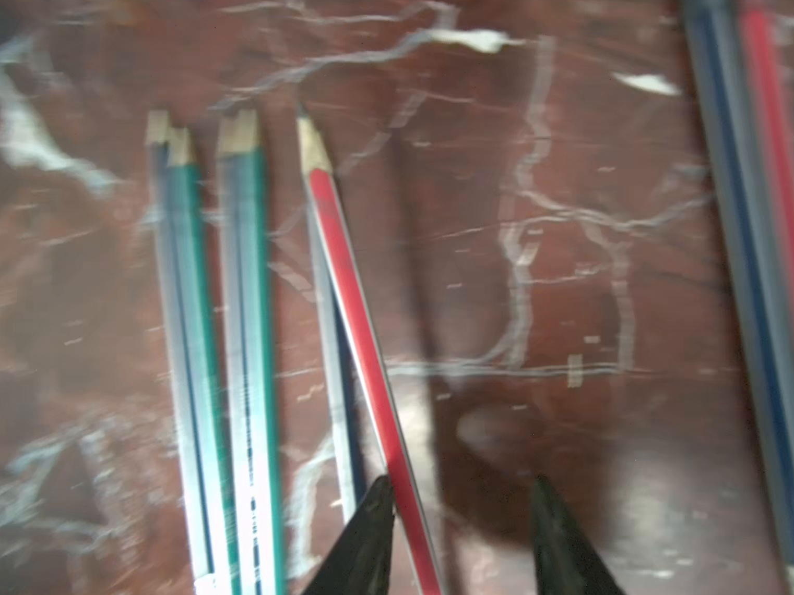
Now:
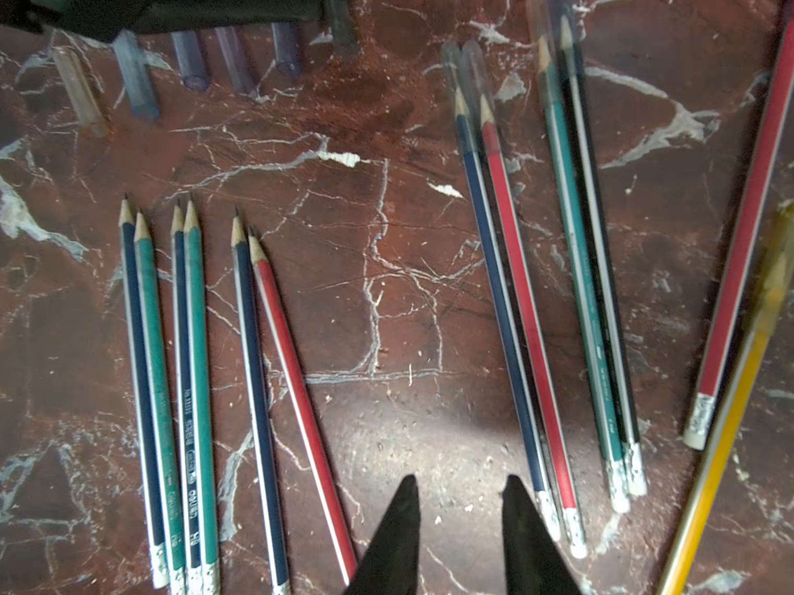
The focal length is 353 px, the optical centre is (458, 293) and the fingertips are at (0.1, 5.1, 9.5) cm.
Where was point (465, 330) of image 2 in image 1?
[671, 306]
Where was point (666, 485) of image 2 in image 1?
out of view
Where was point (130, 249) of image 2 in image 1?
[162, 178]
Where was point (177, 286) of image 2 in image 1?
[227, 230]
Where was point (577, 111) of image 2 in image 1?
out of view
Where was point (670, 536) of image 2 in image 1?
out of view
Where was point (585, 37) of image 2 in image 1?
out of view
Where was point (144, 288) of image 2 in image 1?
[183, 232]
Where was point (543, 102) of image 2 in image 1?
out of view
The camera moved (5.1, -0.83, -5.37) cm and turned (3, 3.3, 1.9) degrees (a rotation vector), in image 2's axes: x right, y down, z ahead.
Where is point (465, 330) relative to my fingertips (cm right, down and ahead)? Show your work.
In image 1: (671, 306)
Lens distortion: small
Without the rotation = (671, 306) rotated by (-3, -3.3, -1.9) degrees = (645, 317)
Disparity in x = 645 - 465 = 180 px
Pixels from centre = 645 - 458 = 187 px
Depth = (focal length * move right - pixels from centre * move ahead) / disparity = (353 * 5.1 - 187 * (-5.37)) / 180 = (1800.3 - (-1004.19)) / 180 = 2804.49 / 180 = 15.6 cm
Right of the camera = (x - centre x) * depth / focal length = (465 - 458) * 15.6 / 353 = 0.3 cm
Down from the camera = (y - centre y) * depth / focal length = (330 - 293) * 15.6 / 353 = 1.6 cm
Offset = (right, down, depth) - fingertips = (0.3, 1.6, 15.6) - (0.1, 5.1, 9.5) = (0.2, -3.5, 6.1) cm
Is that point where the fingertips would close? no
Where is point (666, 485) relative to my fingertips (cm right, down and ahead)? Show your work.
In image 1: out of view, so can't triangulate
Depth: about 14.2 cm
Right of the camera: about 8.4 cm
Down from the camera: about 7.2 cm
Offset = (right, down, depth) - fingertips = (8.4, 7.2, 14.2) - (0.1, 5.1, 9.5) = (8.3, 2.1, 4.7) cm
Is that point where the fingertips would close? no
